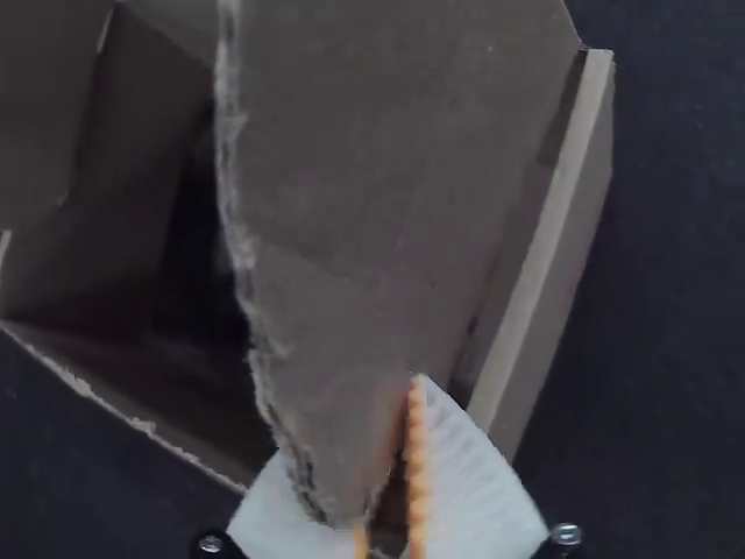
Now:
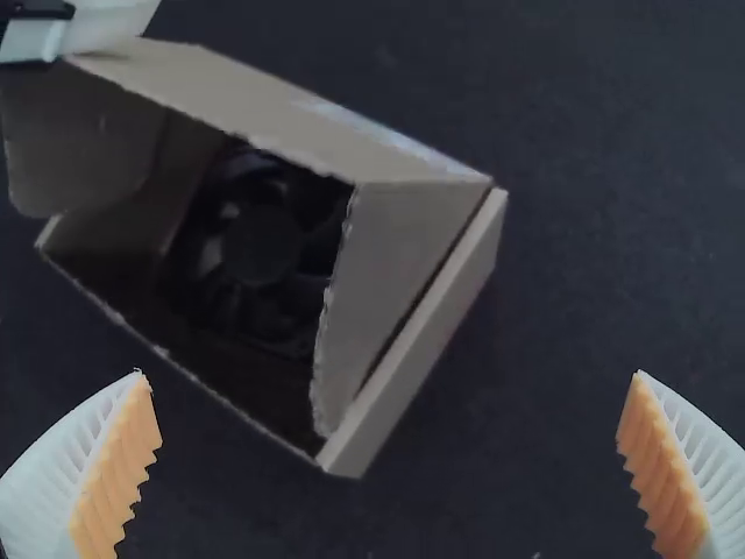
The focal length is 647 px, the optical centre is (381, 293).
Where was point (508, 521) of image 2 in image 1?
[694, 528]
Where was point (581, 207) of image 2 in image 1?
[701, 72]
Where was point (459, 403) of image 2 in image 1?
[608, 378]
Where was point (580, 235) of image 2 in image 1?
[711, 109]
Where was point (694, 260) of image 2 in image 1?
out of view
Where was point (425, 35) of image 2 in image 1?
out of view
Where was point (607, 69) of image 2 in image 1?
out of view
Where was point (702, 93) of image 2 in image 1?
out of view
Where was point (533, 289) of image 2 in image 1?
[673, 193]
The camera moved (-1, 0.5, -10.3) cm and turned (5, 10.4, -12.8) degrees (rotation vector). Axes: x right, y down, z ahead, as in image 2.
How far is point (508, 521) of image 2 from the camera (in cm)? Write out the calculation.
In image 1: (694, 528)
Lens distortion: too large to triangulate
Estimated depth ≈ 29.2 cm
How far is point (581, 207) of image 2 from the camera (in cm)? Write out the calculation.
In image 1: (701, 72)
Lens distortion: too large to triangulate
Estimated depth ≈ 34.1 cm
